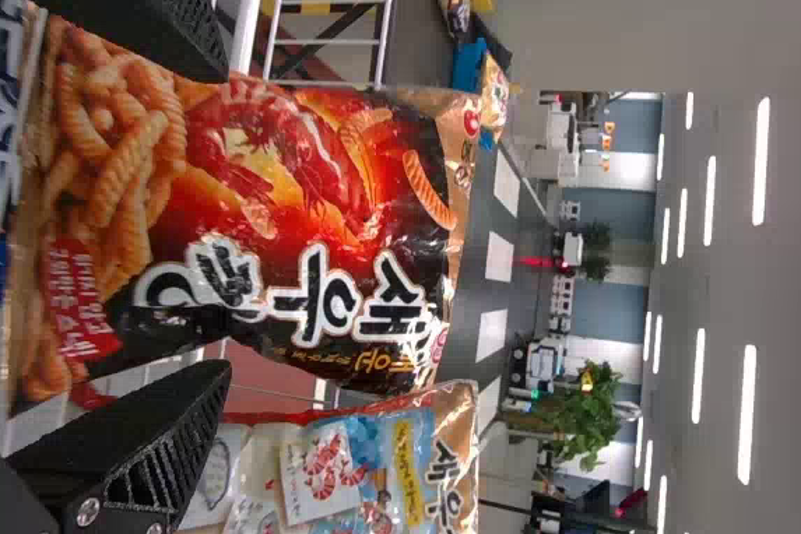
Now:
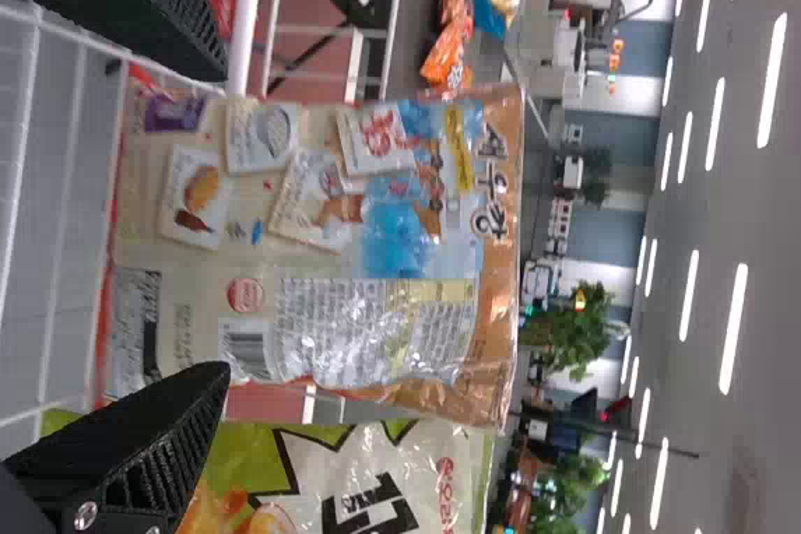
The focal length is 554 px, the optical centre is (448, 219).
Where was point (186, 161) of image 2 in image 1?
hidden
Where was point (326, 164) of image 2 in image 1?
[266, 513]
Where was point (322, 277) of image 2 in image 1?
out of view
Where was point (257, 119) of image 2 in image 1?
hidden
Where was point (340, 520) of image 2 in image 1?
out of view
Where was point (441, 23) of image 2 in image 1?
hidden
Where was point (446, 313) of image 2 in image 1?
out of view
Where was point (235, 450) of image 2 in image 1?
out of view
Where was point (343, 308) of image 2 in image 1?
out of view
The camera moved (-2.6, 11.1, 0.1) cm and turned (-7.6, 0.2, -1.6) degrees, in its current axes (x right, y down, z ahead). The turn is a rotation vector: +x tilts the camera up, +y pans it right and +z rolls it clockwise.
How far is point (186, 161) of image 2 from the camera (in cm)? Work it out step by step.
Match in image 1: hidden, so can't triangulate
Estimated depth ~ 23.2 cm
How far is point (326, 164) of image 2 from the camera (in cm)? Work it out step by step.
Match in image 1: (266, 513)
Lens distortion: small
Corrected for the turn = (266, 513) rotated by (7.6, -0.2, 1.6) degrees = (268, 420)
Shift in y = 420 - 164 = 256 px
Pixels from centre = 420 - 219 = 201 px
Depth = (focal length * move down - pixels from centre * move ahead) / shift = (554 * 11.1 - 201 * 0.1) / 256 = (6149.4 - 20.1) / 256 = 6129.3 / 256 = 23.9 cm
